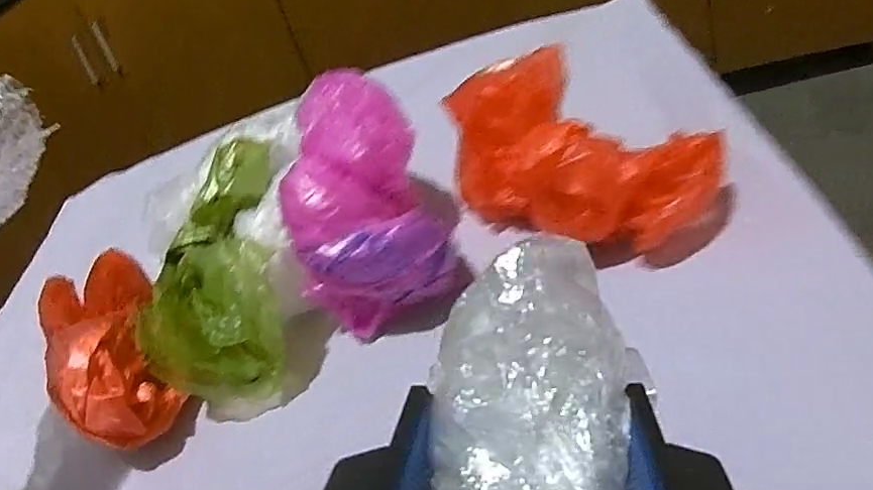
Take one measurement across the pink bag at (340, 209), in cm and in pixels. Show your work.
Physical size ≈ 5.7 cm
Endpoints: (287, 234), (411, 177)
Size in pixels = √((411 - 287)² + (234 - 177)²) = 136 px
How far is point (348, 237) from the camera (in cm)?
23.1
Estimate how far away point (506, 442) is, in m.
0.10
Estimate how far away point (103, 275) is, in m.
0.26
